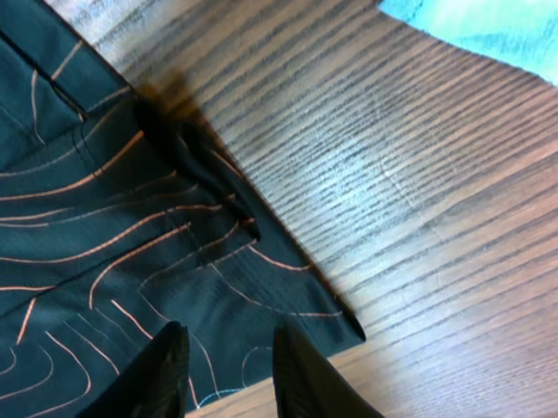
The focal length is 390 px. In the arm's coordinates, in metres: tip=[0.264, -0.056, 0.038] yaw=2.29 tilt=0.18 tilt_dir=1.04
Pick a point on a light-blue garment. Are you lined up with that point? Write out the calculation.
Light-blue garment: at (541, 29)
Going straight down, the gripper lands at: (222, 228)
Offset right in the picture ≈ 0.078 m
Offset up in the picture ≈ 0.065 m
Picture right, in the arm's axes = (cos(yaw), sin(yaw)) = (cos(2.29), sin(2.29)) = (-0.659, 0.752)
Picture up, in the arm's axes = (-sin(yaw), cos(yaw)) = (-0.752, -0.659)
Move = offset right × picture right + offset up × picture up = 0.078 × (-0.659, 0.752) + 0.065 × (-0.752, -0.659) = (-0.100, 0.016) m
Goal = tip + move = (0.264, -0.056) + (-0.100, 0.016) = (0.164, -0.040) m
Length of the move = √((-0.100)² + 0.016²) = 0.101 m
Lined up (within 0.02 m)? 0.101 ≥ 0.02, so no
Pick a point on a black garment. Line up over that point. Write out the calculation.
Black garment: at (61, 226)
Going straight down, the gripper lands at: (222, 228)
Offset right in the picture ≈ -0.055 m
Offset up in the picture ≈ 0.001 m
Picture right, in the arm's axes = (cos(yaw), sin(yaw)) = (cos(2.29), sin(2.29)) = (-0.659, 0.752)
Picture up, in the arm's axes = (-sin(yaw), cos(yaw)) = (-0.752, -0.659)
Move = offset right × picture right + offset up × picture up = -0.055 × (-0.659, 0.752) + 0.001 × (-0.752, -0.659) = (0.035, -0.042) m
Goal = tip + move = (0.264, -0.056) + (0.035, -0.042) = (0.299, -0.098) m
Length of the move = √(0.035² + (-0.042)²) = 0.055 m
Lined up before the move (within 0.02 m)? 0.055 ≥ 0.02, so no
